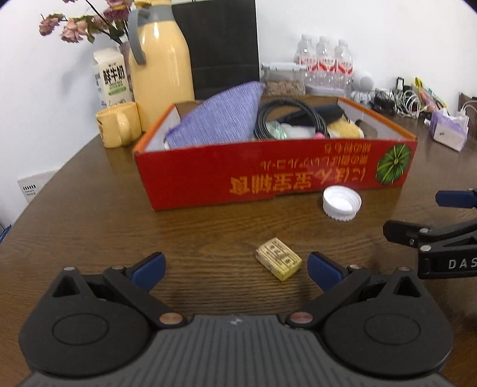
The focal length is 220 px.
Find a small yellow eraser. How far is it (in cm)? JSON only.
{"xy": [278, 263], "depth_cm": 15.9}
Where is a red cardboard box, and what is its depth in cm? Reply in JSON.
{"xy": [268, 176], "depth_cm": 21.6}
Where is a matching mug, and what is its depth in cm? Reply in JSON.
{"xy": [118, 125], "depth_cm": 36.3}
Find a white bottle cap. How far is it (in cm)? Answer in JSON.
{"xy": [342, 203], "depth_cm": 20.2}
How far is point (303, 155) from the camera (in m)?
0.20
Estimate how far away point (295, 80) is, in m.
0.51
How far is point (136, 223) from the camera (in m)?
0.22
